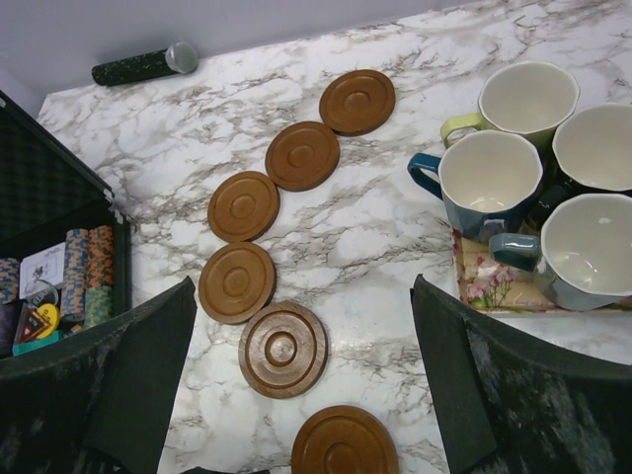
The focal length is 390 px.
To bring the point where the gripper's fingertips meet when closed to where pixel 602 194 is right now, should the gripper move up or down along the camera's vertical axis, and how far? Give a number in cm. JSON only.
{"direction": "up", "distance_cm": 5.5}

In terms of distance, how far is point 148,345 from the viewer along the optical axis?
10.8cm

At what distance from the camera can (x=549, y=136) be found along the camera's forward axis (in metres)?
0.337

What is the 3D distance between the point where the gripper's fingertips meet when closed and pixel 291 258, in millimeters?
352

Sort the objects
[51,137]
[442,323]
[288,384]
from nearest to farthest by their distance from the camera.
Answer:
1. [442,323]
2. [288,384]
3. [51,137]

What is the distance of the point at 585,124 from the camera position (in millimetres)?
329

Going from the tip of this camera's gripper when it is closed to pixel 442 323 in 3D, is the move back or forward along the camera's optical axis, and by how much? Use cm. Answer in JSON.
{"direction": "back", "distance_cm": 3.6}

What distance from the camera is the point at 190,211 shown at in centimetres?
58.3

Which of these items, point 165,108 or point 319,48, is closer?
point 319,48

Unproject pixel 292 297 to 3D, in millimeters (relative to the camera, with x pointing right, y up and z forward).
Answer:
(-32, -72, 480)

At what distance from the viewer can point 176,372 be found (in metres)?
0.128

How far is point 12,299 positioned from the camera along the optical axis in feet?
1.944

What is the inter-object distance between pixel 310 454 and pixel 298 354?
0.103 m

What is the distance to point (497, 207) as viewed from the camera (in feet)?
1.164

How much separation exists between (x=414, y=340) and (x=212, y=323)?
25.5 centimetres

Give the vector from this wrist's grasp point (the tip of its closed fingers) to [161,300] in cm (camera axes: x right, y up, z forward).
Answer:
(-4.3, 0.0, -2.7)

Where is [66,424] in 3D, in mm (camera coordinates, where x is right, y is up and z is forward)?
(-48, -36, 74)

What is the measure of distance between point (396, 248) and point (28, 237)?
0.585 metres

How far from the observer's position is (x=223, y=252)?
0.524m

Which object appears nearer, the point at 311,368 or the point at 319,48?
the point at 311,368

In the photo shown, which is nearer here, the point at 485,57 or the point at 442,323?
the point at 442,323

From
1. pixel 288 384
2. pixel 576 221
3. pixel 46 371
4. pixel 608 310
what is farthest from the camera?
pixel 288 384

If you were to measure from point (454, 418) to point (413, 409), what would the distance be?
0.320m

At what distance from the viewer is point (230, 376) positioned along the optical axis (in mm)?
468

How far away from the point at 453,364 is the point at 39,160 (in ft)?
2.006

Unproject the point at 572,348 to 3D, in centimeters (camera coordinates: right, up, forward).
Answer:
(24.4, -10.5, 36.8)

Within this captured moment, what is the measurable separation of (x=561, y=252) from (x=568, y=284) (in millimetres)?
31
